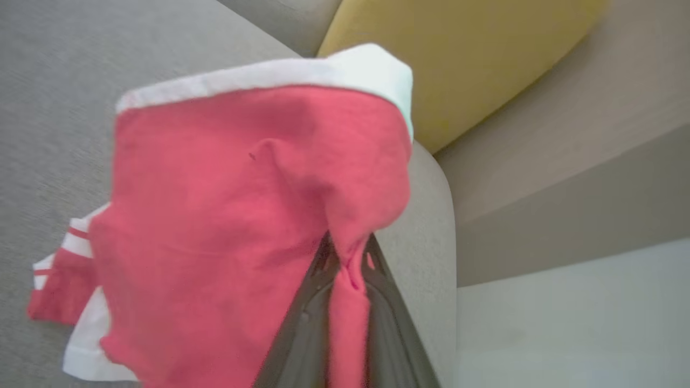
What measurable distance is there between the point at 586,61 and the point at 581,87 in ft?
0.160

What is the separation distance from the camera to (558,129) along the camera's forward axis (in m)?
0.383

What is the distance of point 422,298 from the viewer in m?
0.319

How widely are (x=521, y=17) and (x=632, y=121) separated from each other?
0.616ft

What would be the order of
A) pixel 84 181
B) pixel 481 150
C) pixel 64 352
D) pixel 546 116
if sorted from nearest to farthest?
pixel 64 352, pixel 84 181, pixel 546 116, pixel 481 150

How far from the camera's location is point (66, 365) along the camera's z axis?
140mm

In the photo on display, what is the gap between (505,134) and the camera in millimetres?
468

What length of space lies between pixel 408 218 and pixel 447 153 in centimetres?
25.2

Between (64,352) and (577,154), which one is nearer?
(64,352)

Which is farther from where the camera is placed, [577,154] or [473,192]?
[473,192]

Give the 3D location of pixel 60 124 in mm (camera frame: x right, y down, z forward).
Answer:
(-204, -65, 179)

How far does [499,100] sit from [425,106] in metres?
0.116

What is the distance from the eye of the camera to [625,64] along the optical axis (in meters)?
0.332

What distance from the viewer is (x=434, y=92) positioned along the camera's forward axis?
1.411 feet

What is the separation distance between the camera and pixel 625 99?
317mm

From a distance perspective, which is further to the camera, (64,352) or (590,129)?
(590,129)

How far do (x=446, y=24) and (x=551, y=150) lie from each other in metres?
0.235

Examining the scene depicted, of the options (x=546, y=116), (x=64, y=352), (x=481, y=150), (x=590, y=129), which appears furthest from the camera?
(x=481, y=150)

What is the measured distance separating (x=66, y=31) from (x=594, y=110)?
594 millimetres

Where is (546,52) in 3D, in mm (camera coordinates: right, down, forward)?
(282, -228, 357)

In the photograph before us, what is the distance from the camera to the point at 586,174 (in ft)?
1.070

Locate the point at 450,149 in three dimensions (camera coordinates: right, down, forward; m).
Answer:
(0.212, -0.133, 0.533)

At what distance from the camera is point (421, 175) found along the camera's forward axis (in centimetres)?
45.6
